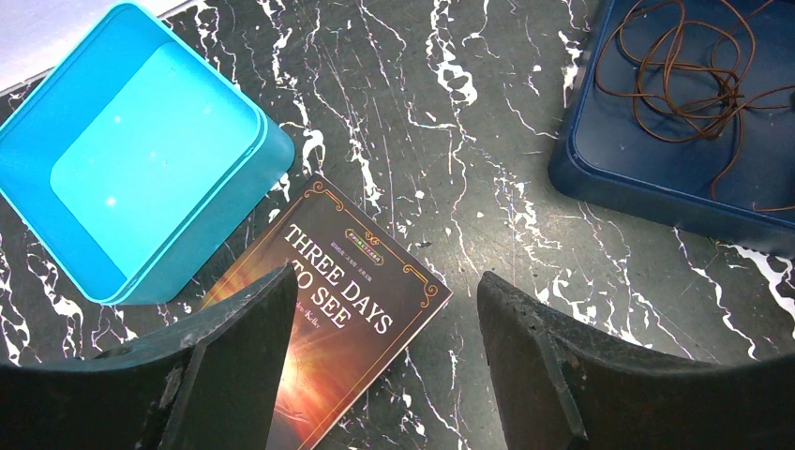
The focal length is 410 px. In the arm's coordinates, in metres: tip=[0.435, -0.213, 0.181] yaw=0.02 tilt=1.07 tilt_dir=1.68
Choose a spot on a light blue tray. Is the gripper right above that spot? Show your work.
Light blue tray: at (144, 155)
Where the gripper would land: (417, 290)
Error right in the picture ≈ -0.246 m
Error up in the picture ≈ 0.122 m
Picture right, in the arm's axes = (cos(yaw), sin(yaw)) = (cos(0.02), sin(0.02)) = (1.000, 0.020)
Picture up, in the arm's axes = (-sin(yaw), cos(yaw)) = (-0.020, 1.000)
Move = error right × picture right + error up × picture up = -0.246 × (1.000, 0.020) + 0.122 × (-0.020, 1.000) = (-0.248, 0.117) m
Target = tip + move = (0.435, -0.213) + (-0.248, 0.117) = (0.187, -0.096) m
Distance to move = √((-0.248)² + 0.117²) = 0.274 m
Lined up (within 0.02 m)? 0.274 ≥ 0.02, so no
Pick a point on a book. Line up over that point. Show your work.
Book: at (371, 295)
Where the gripper would land: (417, 290)
Error right in the picture ≈ -0.034 m
Error up in the picture ≈ -0.003 m
Picture right, in the arm's axes = (cos(yaw), sin(yaw)) = (cos(0.02), sin(0.02)) = (1.000, 0.020)
Picture up, in the arm's axes = (-sin(yaw), cos(yaw)) = (-0.020, 1.000)
Move = error right × picture right + error up × picture up = -0.034 × (1.000, 0.020) + (-0.003) × (-0.020, 1.000) = (-0.034, -0.004) m
Target = tip + move = (0.435, -0.213) + (-0.034, -0.004) = (0.401, -0.217) m
Distance to move = √((-0.034)² + (-0.004)²) = 0.034 m
Lined up before the move (within 0.02 m)? 0.034 ≥ 0.02, so no
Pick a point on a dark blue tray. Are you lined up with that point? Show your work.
Dark blue tray: at (620, 159)
Where the gripper would land: (417, 290)
Error right in the picture ≈ 0.149 m
Error up in the picture ≈ 0.095 m
Picture right, in the arm's axes = (cos(yaw), sin(yaw)) = (cos(0.02), sin(0.02)) = (1.000, 0.020)
Picture up, in the arm's axes = (-sin(yaw), cos(yaw)) = (-0.020, 1.000)
Move = error right × picture right + error up × picture up = 0.149 × (1.000, 0.020) + 0.095 × (-0.020, 1.000) = (0.147, 0.098) m
Target = tip + move = (0.435, -0.213) + (0.147, 0.098) = (0.582, -0.115) m
Distance to move = √(0.147² + 0.098²) = 0.177 m
Lined up (within 0.02 m)? 0.177 ≥ 0.02, so no
